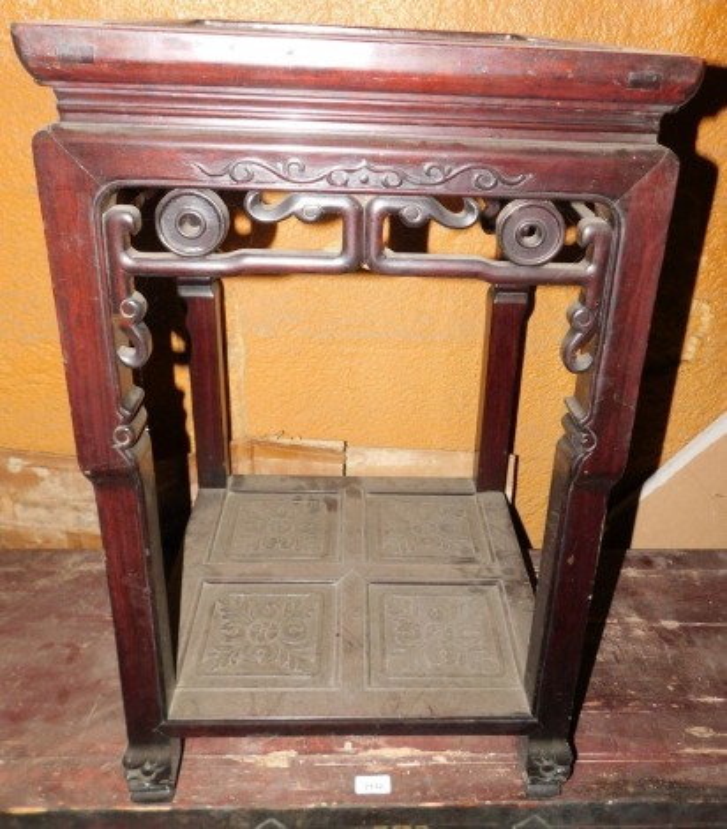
* **distance camera to the circular carved roundel seen at (191, 221) (feet):** 2.9
* **depth reading for the carved square panel seen at (263, 635) (feet):** 3.9
* **depth at the carved pierced frieze seen at (366, 244) (feet):** 3.0
* **closest between the spot at pixel (720, 560) and the carved foot seen at (152, 769):** carved foot seen at (152, 769)
* **the spot at pixel (682, 524) camera range (feet):** 5.2
* **the lower shelf seen at (353, 604) z-depth (feet):** 4.0
